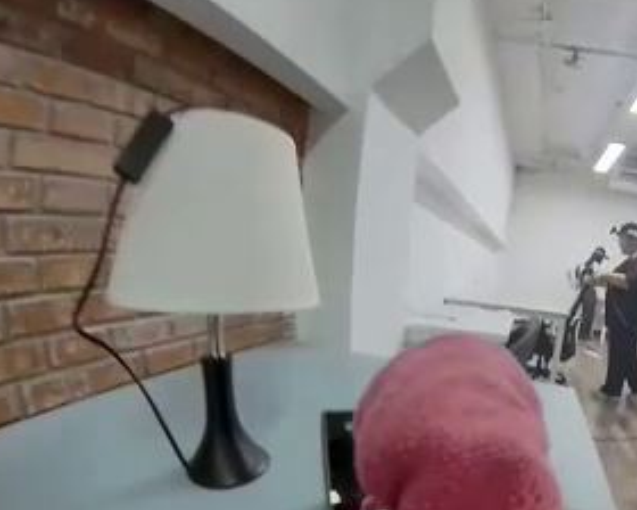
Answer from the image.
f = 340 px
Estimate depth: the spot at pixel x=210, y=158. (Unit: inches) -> 11.7 in
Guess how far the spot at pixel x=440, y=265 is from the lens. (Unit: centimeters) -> 231.8 cm
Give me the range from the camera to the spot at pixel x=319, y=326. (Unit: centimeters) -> 99.4 cm
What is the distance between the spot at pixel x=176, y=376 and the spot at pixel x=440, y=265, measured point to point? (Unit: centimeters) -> 200.6 cm
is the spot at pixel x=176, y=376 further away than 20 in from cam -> yep
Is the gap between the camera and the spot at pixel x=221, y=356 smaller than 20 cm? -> nope
